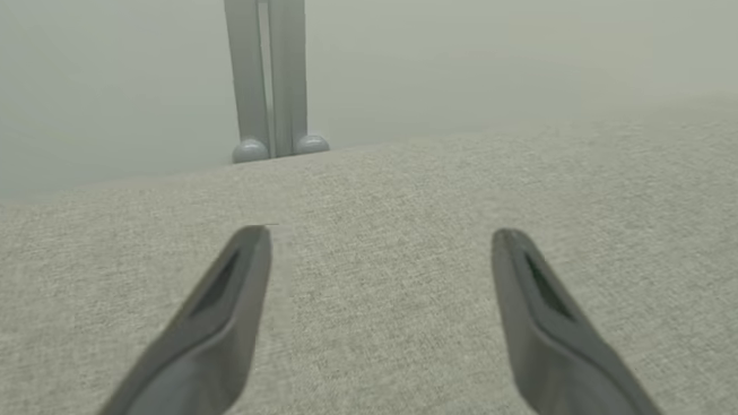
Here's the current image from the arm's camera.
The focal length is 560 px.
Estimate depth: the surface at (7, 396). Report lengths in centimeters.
16.5 cm.
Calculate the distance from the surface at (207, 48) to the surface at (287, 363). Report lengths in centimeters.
45.2 cm.
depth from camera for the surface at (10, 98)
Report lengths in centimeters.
51.3 cm.
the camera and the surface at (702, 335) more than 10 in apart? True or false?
False.
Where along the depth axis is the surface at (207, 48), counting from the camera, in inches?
21.8 in.
